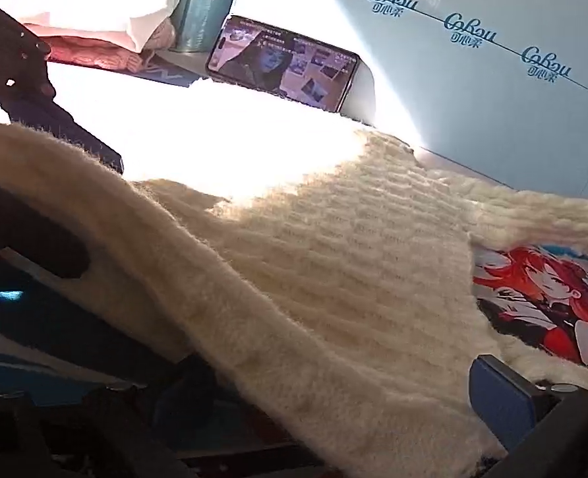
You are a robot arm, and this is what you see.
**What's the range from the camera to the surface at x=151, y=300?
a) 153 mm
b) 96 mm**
a

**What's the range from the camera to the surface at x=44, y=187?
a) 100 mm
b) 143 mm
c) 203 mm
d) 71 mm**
b

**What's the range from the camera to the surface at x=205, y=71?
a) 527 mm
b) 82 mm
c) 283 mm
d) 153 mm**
a

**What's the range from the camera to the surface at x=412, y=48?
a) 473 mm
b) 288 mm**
a

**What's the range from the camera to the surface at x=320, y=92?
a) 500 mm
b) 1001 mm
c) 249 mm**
a

